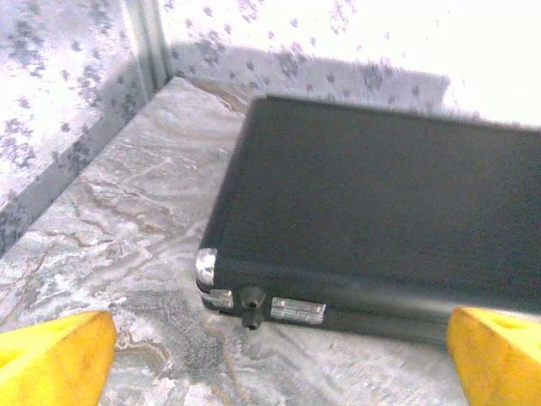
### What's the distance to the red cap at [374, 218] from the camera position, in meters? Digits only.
no red cap in this image

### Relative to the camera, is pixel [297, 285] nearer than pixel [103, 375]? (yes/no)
no

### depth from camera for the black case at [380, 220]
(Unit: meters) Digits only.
0.220

